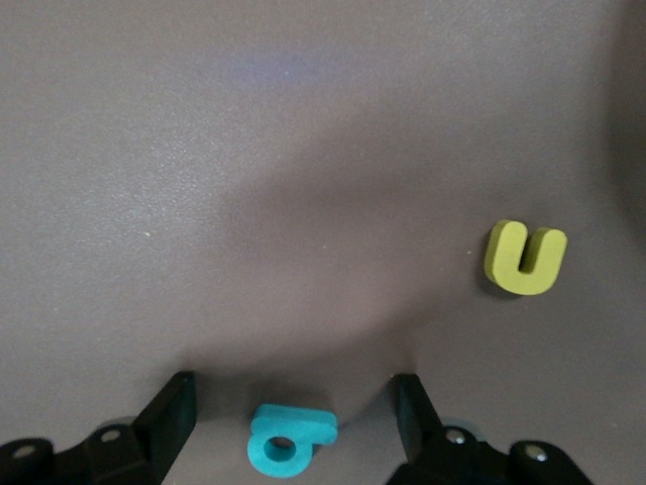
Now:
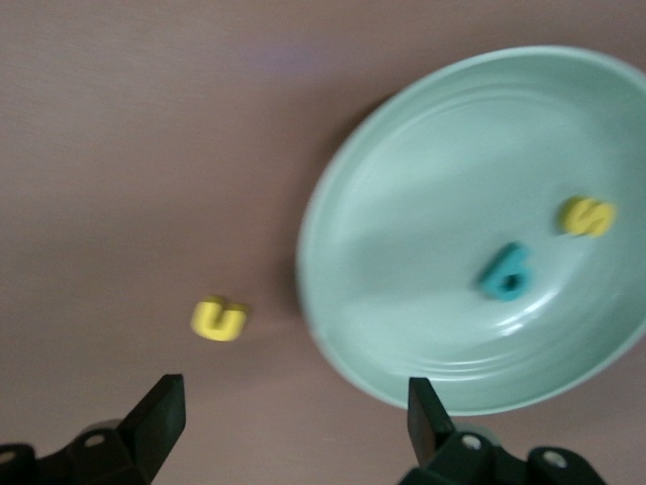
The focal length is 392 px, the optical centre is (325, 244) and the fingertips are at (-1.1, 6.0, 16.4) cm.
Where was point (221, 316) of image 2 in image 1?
[529, 246]
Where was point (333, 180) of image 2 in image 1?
out of view
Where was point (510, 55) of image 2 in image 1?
out of view
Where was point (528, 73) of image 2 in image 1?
out of view
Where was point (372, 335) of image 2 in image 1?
out of view
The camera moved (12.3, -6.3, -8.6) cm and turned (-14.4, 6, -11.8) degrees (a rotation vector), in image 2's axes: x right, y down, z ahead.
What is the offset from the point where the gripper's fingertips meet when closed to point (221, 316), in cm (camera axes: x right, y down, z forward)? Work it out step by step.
Same point in image 1: (529, 246)
Lens distortion: small
With the camera's turn undone = (529, 246) rotated by (14.4, -6, 11.8) degrees = (488, 185)
Disparity in x = 488 - 221 = 267 px
Pixels from centre = 488 - 325 = 163 px
Depth = (focal length * move right - pixels from centre * move ahead) / disparity = (392 * 12.3 - 163 * (-8.6)) / 267 = (4821.6 - (-1401.8)) / 267 = 6223.4 / 267 = 23.3 cm
Right of the camera = (x - centre x) * depth / focal length = (221 - 325) * 23.3 / 392 = -6.2 cm
Down from the camera = (y - centre y) * depth / focal length = (316 - 244) * 23.3 / 392 = 4.3 cm
Offset = (right, down, depth) - fingertips = (-6.2, 4.3, 23.3) - (-1.1, 6.0, 16.4) = (-5.1, -1.7, 6.9) cm
Is that point where the fingertips would close? no
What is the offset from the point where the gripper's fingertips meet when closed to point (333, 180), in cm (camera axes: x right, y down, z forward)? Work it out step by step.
Same point in image 1: out of view, so can't triangulate
Depth: about 17.4 cm
Right of the camera = (x - centre x) * depth / focal length = (333 - 325) * 17.4 / 392 = 0.4 cm
Down from the camera = (y - centre y) * depth / focal length = (180 - 244) * 17.4 / 392 = -2.8 cm
Offset = (right, down, depth) - fingertips = (0.4, -2.8, 17.4) - (-1.1, 6.0, 16.4) = (1.5, -8.8, 1.0) cm
Is that point where the fingertips would close? no
